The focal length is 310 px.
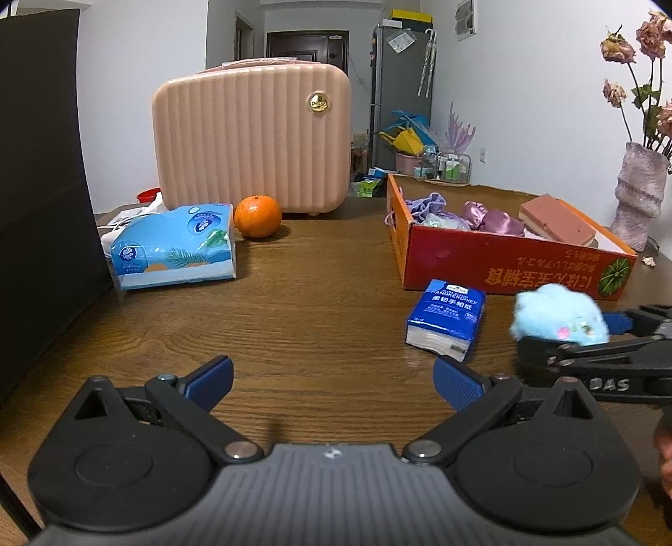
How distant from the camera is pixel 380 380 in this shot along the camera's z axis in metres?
0.212

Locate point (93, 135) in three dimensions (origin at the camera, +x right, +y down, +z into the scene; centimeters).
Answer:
(-231.7, -140.3, 209.8)

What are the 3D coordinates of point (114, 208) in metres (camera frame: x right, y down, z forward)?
(-2.200, -0.733, 2.527)

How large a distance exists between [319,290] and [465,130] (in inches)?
83.56

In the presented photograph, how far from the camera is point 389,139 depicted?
253.3 centimetres

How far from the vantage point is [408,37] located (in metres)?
2.185

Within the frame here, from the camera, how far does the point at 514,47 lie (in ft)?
3.565

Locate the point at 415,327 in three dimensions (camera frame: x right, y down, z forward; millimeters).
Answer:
(61, 35, 231)

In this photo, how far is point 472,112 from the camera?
1.747 m

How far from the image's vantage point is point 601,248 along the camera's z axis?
0.332m

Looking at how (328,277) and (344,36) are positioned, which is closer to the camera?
(328,277)

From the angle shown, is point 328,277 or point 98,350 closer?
point 98,350

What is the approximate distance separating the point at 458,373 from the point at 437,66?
3.073m

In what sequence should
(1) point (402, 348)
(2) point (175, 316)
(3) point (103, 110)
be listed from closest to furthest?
(1) point (402, 348) → (2) point (175, 316) → (3) point (103, 110)

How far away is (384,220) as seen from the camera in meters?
0.471

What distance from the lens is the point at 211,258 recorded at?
295 millimetres

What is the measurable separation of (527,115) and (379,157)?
184.6 centimetres

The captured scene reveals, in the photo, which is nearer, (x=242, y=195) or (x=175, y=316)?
(x=175, y=316)

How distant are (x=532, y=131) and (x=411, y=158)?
132.1cm

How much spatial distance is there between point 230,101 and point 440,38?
2.762 meters

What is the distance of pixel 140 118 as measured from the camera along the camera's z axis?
6.902ft

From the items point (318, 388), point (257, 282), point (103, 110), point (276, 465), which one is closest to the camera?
point (276, 465)

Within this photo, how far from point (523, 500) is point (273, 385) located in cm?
18.6
